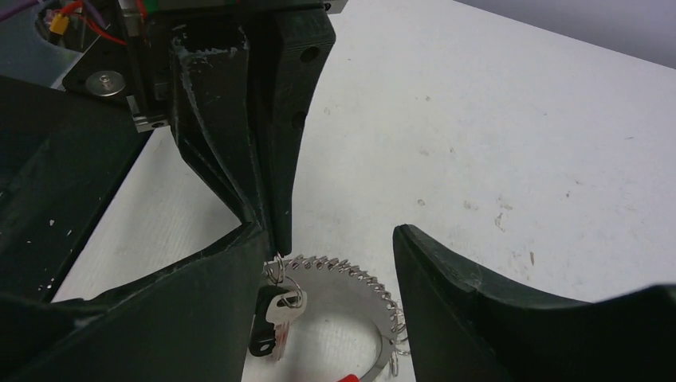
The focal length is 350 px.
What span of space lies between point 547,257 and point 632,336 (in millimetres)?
321

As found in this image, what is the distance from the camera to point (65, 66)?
0.996 ft

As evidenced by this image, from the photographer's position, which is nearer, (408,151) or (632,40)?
(408,151)

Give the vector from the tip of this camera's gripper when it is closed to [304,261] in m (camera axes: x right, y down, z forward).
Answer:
(-0.016, 0.025, 0.059)

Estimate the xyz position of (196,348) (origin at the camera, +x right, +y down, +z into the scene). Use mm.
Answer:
(-32, 36, 79)

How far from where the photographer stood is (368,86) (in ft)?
1.230

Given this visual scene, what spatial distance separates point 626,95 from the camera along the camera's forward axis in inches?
18.82

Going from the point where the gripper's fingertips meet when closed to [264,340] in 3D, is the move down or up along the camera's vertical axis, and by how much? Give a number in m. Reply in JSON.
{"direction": "down", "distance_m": 0.070}

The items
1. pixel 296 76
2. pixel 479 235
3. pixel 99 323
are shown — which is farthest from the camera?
pixel 479 235

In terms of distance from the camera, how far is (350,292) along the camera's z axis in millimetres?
235

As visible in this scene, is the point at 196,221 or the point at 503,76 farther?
the point at 503,76

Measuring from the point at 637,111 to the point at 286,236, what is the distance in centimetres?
53.3

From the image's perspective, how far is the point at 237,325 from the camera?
111 millimetres

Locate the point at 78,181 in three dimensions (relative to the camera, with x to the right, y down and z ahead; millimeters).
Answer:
(-191, -6, 254)

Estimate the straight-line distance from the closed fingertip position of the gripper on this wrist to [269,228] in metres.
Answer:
0.038

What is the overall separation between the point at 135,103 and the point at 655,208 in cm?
49.5

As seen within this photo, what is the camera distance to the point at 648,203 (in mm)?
375

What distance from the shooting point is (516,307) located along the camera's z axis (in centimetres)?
5.1

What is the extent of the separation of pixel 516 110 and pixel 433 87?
0.350ft

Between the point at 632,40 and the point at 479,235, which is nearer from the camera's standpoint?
the point at 479,235

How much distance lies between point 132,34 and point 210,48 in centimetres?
2.8

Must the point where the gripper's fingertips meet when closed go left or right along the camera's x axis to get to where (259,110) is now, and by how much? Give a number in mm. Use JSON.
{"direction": "left", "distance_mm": 28}

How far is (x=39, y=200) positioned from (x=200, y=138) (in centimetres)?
16.4

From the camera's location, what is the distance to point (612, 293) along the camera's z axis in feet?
1.002

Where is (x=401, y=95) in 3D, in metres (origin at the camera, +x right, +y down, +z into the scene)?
(0.072, -0.105, 0.379)

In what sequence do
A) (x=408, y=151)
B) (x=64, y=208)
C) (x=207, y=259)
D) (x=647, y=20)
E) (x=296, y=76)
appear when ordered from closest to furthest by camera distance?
(x=207, y=259) < (x=296, y=76) < (x=64, y=208) < (x=408, y=151) < (x=647, y=20)

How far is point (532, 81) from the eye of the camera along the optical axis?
17.60 inches
